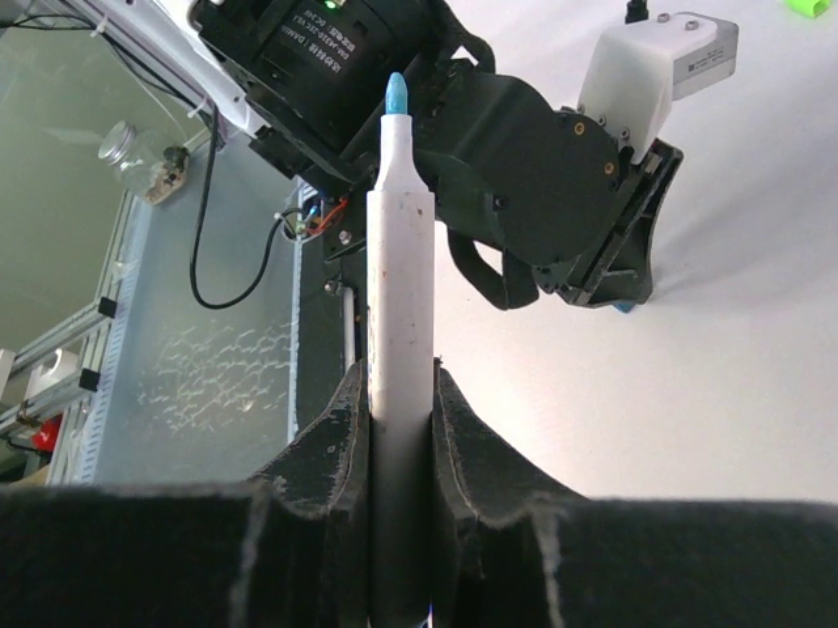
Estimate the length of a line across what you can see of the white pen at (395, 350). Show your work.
True span ≈ 1.3 cm
Edges: (367, 350), (432, 350)
Span in pixels = 432 - 367 = 65 px
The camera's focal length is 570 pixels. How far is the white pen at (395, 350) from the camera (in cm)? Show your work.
Depth = focal length × true span / span in pixels = 570 × 1.3 / 65 = 11.4 cm
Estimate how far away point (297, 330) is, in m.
0.580
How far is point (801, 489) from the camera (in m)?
0.291
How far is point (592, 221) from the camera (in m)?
0.210
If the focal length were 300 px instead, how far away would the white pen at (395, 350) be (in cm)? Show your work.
Depth = focal length × true span / span in pixels = 300 × 1.3 / 65 = 6.0 cm
